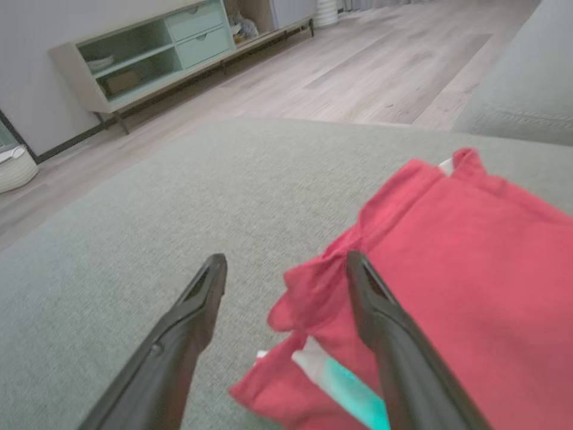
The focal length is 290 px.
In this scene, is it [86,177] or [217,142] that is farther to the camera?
[86,177]

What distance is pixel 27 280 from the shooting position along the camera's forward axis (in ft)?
0.819

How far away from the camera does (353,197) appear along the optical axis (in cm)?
22.2

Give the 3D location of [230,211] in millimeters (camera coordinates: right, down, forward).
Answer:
(-47, -2, 244)

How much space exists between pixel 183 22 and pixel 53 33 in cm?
70.9

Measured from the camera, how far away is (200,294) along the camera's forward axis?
85 millimetres

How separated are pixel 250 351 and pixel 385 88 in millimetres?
1510

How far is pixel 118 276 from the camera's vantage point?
0.710ft

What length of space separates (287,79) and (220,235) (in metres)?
1.855

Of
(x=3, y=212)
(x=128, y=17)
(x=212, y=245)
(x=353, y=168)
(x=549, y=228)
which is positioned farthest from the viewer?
(x=128, y=17)

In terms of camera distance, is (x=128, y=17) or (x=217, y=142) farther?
(x=128, y=17)

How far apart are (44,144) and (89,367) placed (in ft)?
6.889

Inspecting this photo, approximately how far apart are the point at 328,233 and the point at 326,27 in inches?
129.71

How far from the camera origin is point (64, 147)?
1.786 m

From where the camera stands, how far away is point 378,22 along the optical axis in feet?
8.594

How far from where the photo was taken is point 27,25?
151.8cm

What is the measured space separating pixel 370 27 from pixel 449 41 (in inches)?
37.94

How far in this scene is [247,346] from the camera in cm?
14.6

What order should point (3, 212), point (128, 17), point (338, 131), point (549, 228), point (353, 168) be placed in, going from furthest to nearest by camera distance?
1. point (128, 17)
2. point (3, 212)
3. point (338, 131)
4. point (353, 168)
5. point (549, 228)

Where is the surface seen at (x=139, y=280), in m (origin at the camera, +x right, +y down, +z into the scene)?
(-0.105, 0.047, 0.206)

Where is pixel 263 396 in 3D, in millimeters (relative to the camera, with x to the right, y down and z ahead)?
(-9, 70, 108)

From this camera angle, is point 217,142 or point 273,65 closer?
point 217,142

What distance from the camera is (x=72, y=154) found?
1.752m
